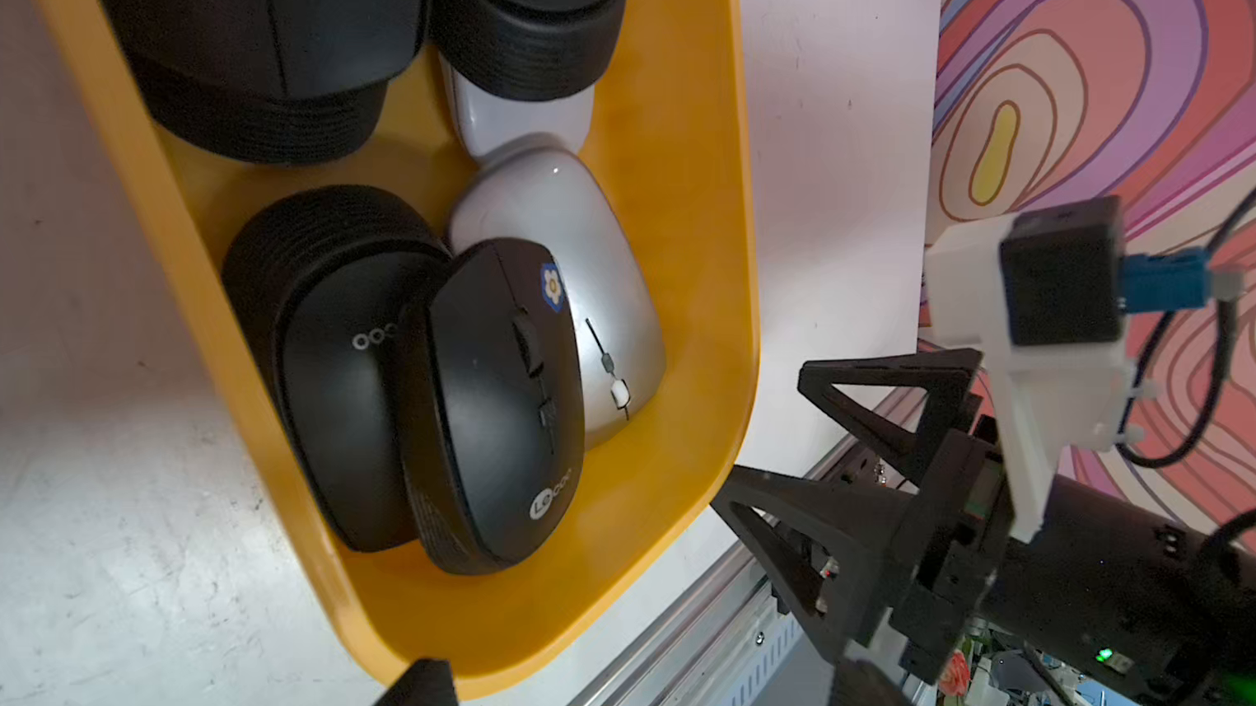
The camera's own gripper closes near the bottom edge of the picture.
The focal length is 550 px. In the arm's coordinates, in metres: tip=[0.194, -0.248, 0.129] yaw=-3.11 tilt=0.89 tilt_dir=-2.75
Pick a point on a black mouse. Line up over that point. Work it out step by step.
Black mouse: at (490, 365)
Spot straight below the gripper: (421, 551)
Gap right in the image ≈ 0.013 m
Gap up in the image ≈ 0.046 m
Image right, in the arm's axes = (cos(yaw), sin(yaw)) = (cos(-3.11), sin(-3.11)) = (-1.000, -0.032)
Image up, in the arm's axes = (-sin(yaw), cos(yaw)) = (0.032, -1.000)
Move = gap right * image right + gap up * image up = 0.013 * (-1.000, -0.032) + 0.046 * (0.032, -1.000) = (-0.012, -0.046) m
New position = tip + move = (0.194, -0.248) + (-0.012, -0.046) = (0.182, -0.294) m
Distance to move = sqrt((-0.012)^2 + (-0.046)^2) = 0.048 m
Lined up to begin with (within 0.02 m)? 0.048 >= 0.02, so no
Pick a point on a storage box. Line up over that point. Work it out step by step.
Storage box: at (665, 146)
Spot straight below the gripper: (421, 551)
Gap right in the image ≈ 0.105 m
Gap up in the image ≈ 0.108 m
Image right, in the arm's axes = (cos(yaw), sin(yaw)) = (cos(-3.11), sin(-3.11)) = (-1.000, -0.032)
Image up, in the arm's axes = (-sin(yaw), cos(yaw)) = (0.032, -1.000)
Move = gap right * image right + gap up * image up = 0.105 * (-1.000, -0.032) + 0.108 * (0.032, -1.000) = (-0.102, -0.111) m
New position = tip + move = (0.194, -0.248) + (-0.102, -0.111) = (0.092, -0.359) m
Distance to move = sqrt((-0.102)^2 + (-0.111)^2) = 0.151 m
Lined up to begin with (within 0.02 m)? 0.151 >= 0.02, so no
